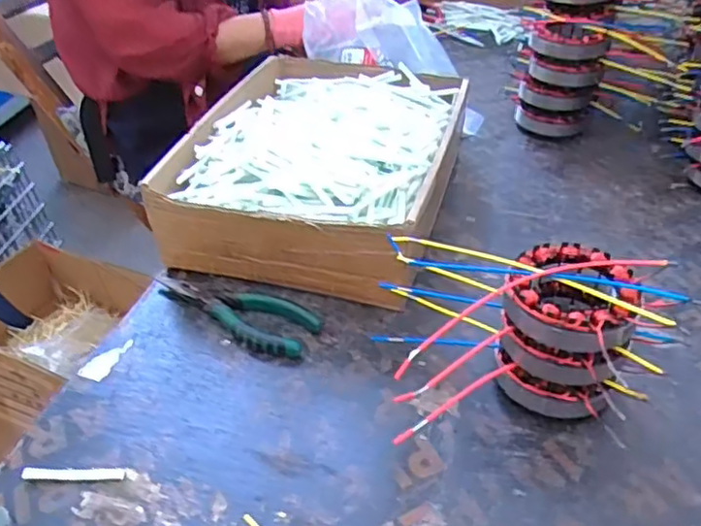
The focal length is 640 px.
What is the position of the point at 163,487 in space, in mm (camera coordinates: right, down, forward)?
(-123, 148, 418)

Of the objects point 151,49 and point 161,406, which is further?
point 151,49

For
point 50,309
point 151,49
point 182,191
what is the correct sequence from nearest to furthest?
point 182,191
point 151,49
point 50,309

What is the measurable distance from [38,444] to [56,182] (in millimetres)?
1484

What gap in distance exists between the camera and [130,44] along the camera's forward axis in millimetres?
903

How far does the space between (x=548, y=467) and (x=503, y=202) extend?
322 mm

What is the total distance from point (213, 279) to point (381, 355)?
0.170 meters

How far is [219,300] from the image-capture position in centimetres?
54.2

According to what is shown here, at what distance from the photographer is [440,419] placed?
44.7 centimetres

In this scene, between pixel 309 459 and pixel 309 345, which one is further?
pixel 309 345

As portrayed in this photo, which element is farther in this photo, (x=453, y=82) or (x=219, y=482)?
(x=453, y=82)

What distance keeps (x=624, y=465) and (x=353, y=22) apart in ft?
1.897

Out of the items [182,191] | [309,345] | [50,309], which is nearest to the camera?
[309,345]

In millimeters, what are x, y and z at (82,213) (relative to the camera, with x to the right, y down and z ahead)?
(-721, -135, 1707)

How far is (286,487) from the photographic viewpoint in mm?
415

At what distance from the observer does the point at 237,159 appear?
22.62 inches

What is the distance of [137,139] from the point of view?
999 millimetres

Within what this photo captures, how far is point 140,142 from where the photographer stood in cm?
100.1

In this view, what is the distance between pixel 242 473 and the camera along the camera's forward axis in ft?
1.398

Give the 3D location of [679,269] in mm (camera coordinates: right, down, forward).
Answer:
(301, 6, 585)

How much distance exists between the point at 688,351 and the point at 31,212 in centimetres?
121.7

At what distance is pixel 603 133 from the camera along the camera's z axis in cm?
80.1

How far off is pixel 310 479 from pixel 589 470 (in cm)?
18.5
